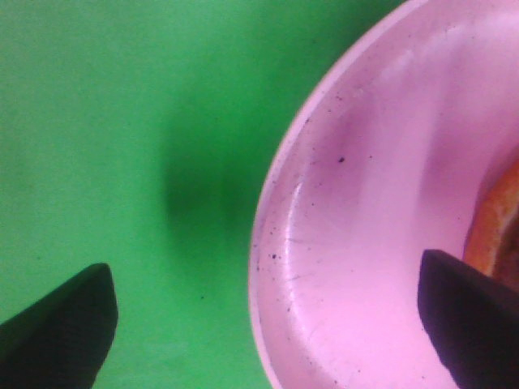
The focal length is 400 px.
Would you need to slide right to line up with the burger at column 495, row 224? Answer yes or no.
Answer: Yes
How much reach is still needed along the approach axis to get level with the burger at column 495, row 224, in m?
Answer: 0.034 meters
